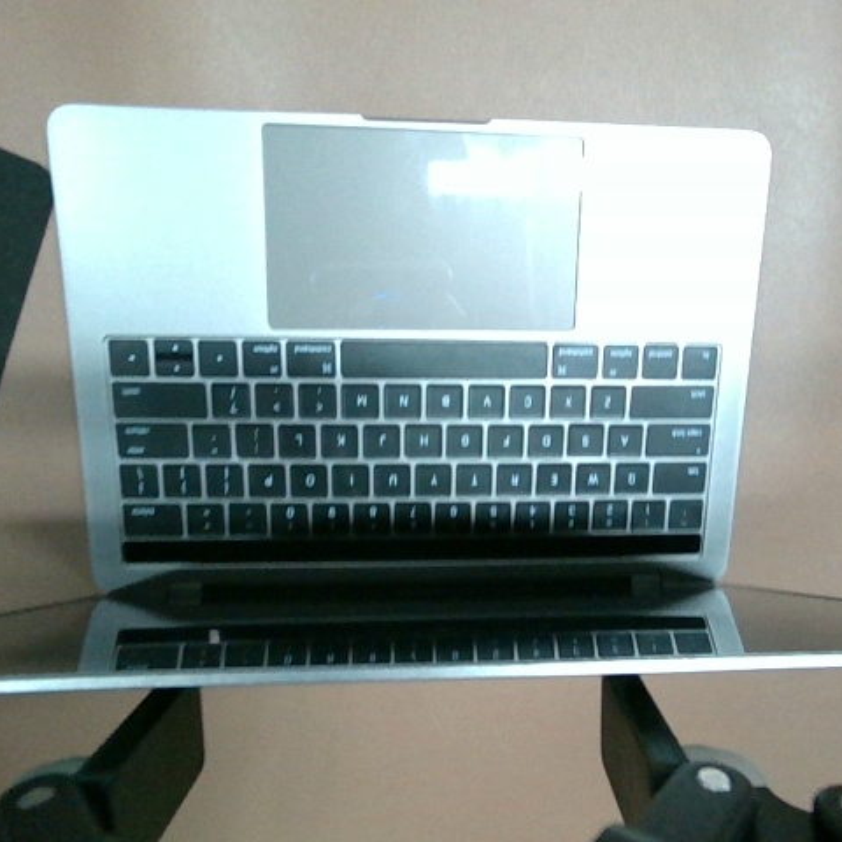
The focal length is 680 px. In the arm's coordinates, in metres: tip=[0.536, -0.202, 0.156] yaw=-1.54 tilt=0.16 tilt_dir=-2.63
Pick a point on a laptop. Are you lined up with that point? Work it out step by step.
Laptop: pixel (407, 334)
Where the gripper would land: (401, 489)
Error right in the picture ≈ 0.005 m
Error up in the picture ≈ 0.071 m
Picture right, in the arm's axes = (cos(yaw), sin(yaw)) = (cos(-1.54), sin(-1.54)) = (0.031, -1.000)
Picture up, in the arm's axes = (-sin(yaw), cos(yaw)) = (1.000, 0.031)
Move = error right × picture right + error up × picture up = 0.005 × (0.031, -1.000) + 0.071 × (1.000, 0.031) = (0.071, -0.003) m
New position = tip + move = (0.536, -0.202) + (0.071, -0.003) = (0.607, -0.205) m
Length of the move = √(0.071² + (-0.003)²) = 0.071 m
Lined up (within 0.02 m)? 0.071 ≥ 0.02, so no
